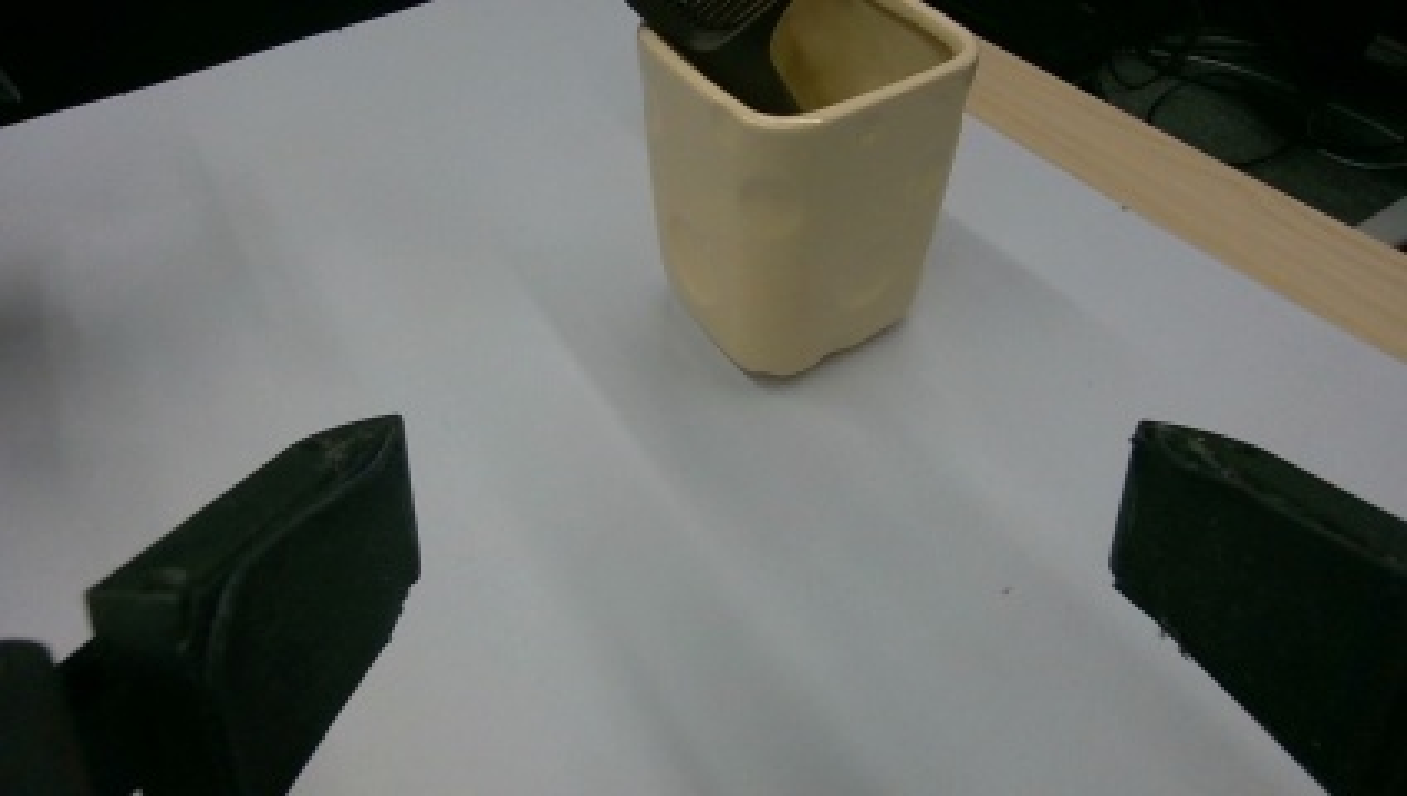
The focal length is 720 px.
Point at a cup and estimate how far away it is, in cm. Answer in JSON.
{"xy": [798, 200], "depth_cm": 20.0}
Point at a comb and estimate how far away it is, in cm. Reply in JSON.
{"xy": [721, 38], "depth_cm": 21.5}
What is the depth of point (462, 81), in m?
0.416
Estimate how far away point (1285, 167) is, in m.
1.322
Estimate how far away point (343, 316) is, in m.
0.303
